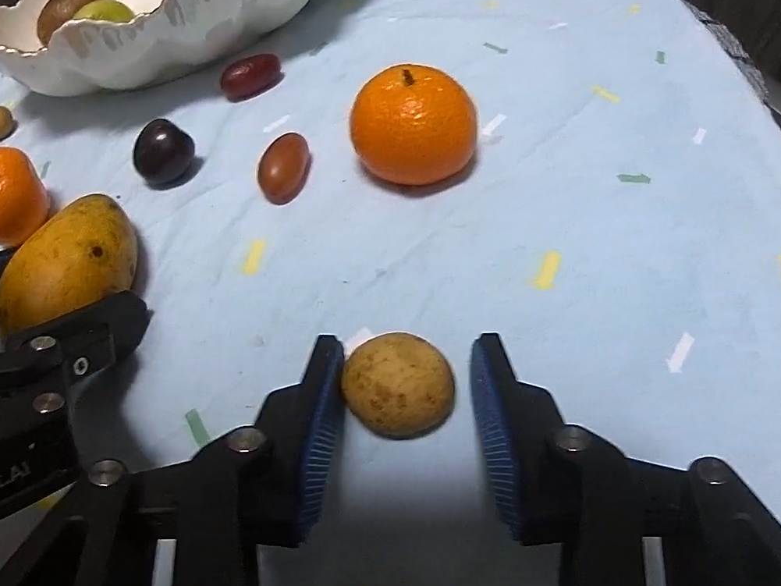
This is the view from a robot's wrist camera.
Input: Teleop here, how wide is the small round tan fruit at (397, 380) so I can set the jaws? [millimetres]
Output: Close to 26 mm.
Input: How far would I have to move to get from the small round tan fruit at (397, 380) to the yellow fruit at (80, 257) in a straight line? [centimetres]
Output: Roughly 10.4 cm in a straight line.
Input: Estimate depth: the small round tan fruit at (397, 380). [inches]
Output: Its depth is about 4.1 in.
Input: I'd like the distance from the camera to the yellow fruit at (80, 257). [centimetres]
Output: Roughly 12.4 cm.
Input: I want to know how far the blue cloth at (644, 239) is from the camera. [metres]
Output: Roughly 0.149 m.
